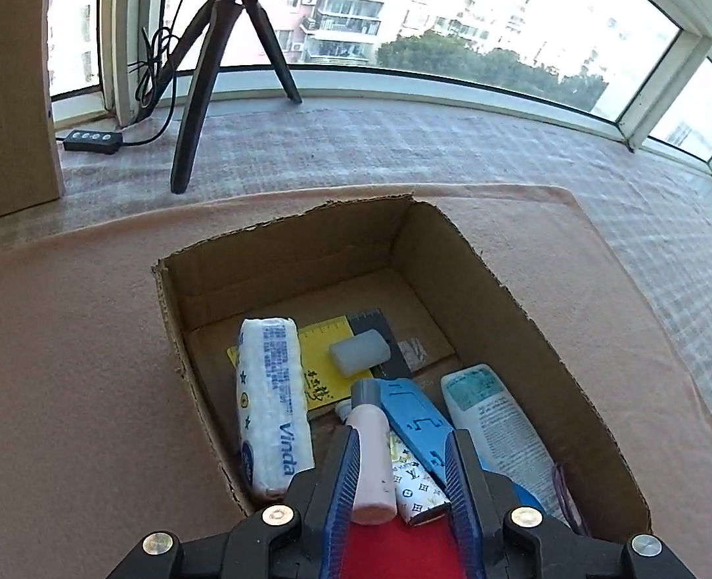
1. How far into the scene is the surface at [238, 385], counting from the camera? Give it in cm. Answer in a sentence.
From where the picture was taken, the surface at [238, 385] is about 16.6 centimetres away.
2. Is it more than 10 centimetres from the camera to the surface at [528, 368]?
Yep
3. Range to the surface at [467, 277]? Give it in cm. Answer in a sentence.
From the look of it, the surface at [467, 277] is 24.1 centimetres from the camera.
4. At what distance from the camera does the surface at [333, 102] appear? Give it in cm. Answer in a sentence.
Along the camera's viewing axis, the surface at [333, 102] is 44.8 centimetres out.
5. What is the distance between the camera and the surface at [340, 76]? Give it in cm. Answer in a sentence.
Looking through the camera, the surface at [340, 76] is about 46.4 centimetres away.
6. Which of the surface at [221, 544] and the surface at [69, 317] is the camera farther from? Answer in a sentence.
Of the surface at [221, 544] and the surface at [69, 317], the one sitting further away is the surface at [69, 317].
